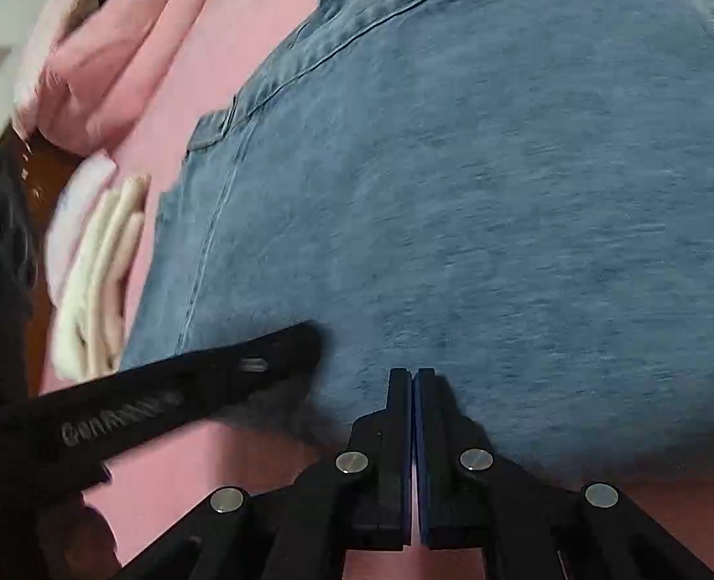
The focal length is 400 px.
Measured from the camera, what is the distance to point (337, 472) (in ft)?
0.26

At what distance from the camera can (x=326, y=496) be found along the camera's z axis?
0.07 meters

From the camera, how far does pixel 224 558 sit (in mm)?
55

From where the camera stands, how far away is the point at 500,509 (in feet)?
0.21

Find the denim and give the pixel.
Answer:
[557, 176]

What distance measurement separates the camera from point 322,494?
0.237 ft

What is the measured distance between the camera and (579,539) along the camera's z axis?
5.9 cm

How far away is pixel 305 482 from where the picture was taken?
7.7 cm
